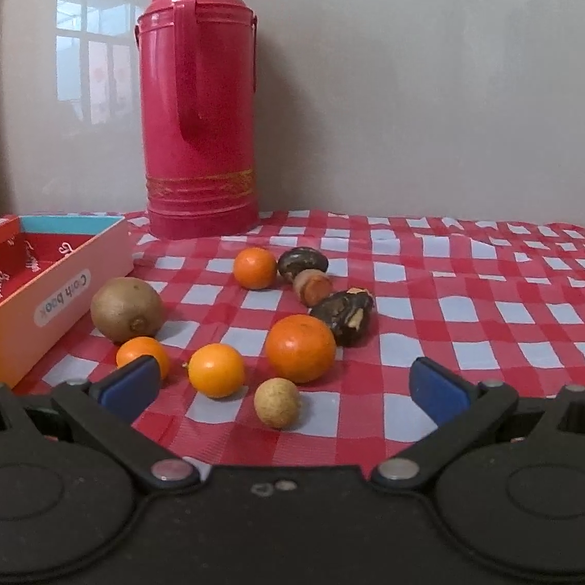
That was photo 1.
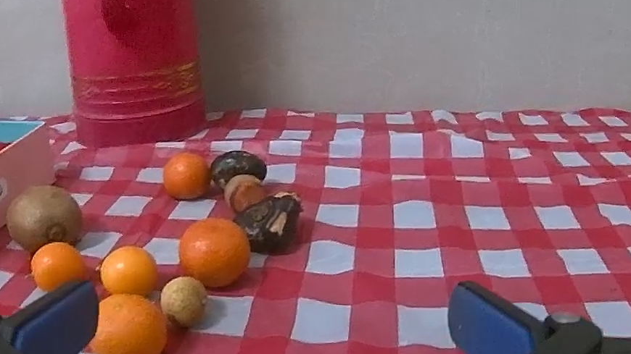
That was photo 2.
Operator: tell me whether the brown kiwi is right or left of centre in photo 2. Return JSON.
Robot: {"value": "left"}
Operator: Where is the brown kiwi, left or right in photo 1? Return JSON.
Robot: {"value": "left"}
